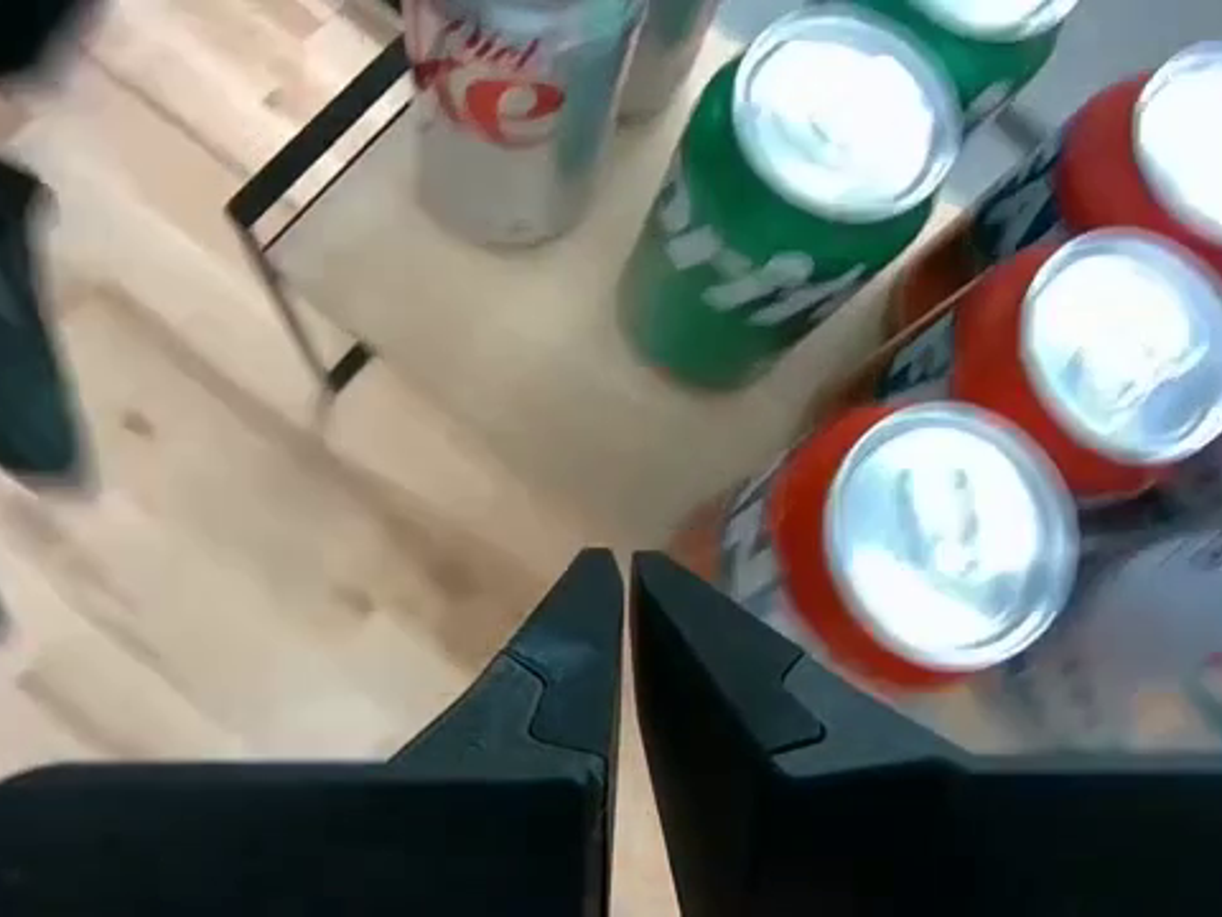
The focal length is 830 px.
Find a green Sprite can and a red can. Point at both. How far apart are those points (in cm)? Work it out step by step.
Green Sprite can: pixel (826, 128), depth ≈ 18.9 cm
Red can: pixel (1197, 156), depth ≈ 20.2 cm
Difference in the image plane ≈ 9.6 cm
Depth difference = 20.2 - 18.9 = 1.3 cm
Total distance = sqrt(difference in the image plane^2 + depth difference^2) = sqrt(9.6^2 + 1.3^2) = 9.7 cm
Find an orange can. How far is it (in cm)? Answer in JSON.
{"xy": [1090, 342], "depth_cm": 18.5}
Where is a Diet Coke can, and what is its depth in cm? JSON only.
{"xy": [520, 62], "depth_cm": 20.5}
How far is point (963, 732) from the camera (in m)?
0.250
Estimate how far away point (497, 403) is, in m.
0.292
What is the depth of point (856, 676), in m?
0.179
